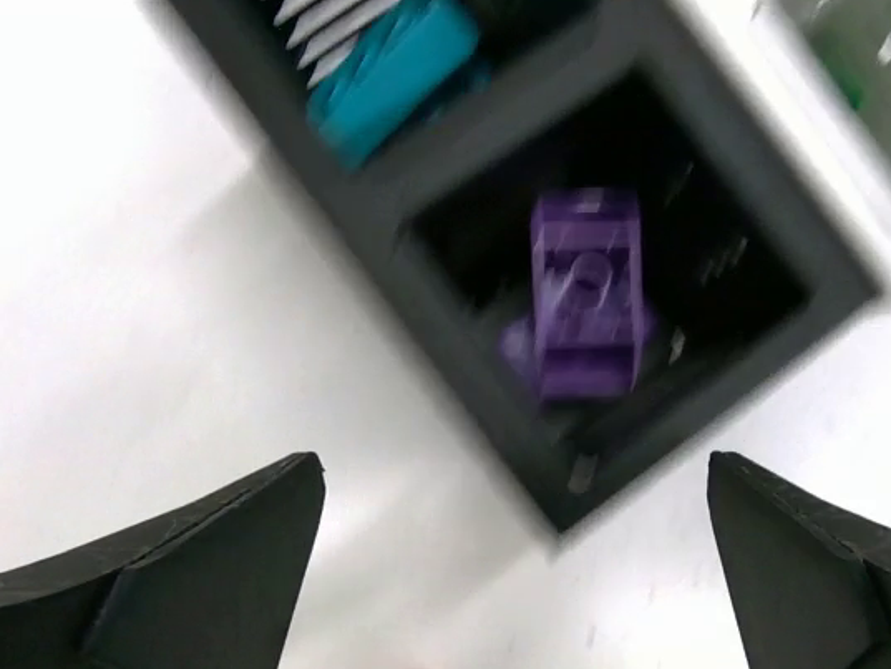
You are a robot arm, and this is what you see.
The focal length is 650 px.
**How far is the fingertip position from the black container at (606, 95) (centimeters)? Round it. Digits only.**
10

